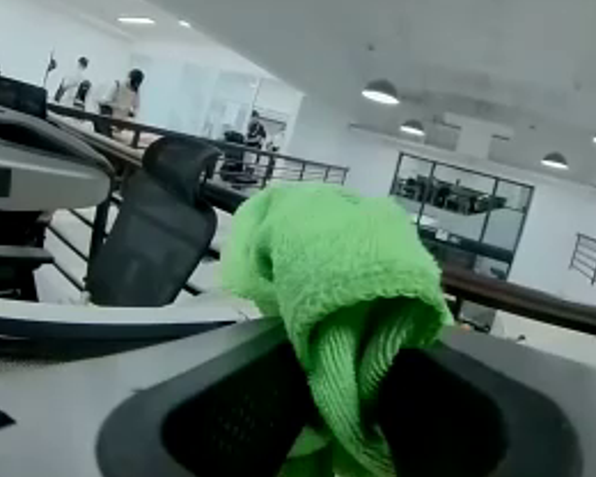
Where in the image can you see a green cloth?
[326, 274]

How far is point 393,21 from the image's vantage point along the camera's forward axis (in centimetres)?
338.4

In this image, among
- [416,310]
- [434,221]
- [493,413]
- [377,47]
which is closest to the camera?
[493,413]

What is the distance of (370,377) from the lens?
0.312ft

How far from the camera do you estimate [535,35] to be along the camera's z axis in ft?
9.529

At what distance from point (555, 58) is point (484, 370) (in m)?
4.806

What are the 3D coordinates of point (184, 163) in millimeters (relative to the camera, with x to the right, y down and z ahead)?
(-341, -211, 1005)

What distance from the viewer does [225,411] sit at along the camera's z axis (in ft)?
0.263

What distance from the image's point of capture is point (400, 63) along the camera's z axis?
14.042ft

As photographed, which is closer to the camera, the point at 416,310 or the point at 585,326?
the point at 416,310

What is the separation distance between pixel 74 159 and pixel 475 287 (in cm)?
100.6

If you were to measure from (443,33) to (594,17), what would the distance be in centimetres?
174.8

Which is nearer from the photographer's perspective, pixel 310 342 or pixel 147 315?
pixel 310 342

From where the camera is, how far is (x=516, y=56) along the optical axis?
337.3 cm

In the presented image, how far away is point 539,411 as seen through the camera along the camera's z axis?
6.0cm

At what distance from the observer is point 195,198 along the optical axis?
38.29 inches

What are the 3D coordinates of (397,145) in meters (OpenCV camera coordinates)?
(2.040, -1.865, 6.705)
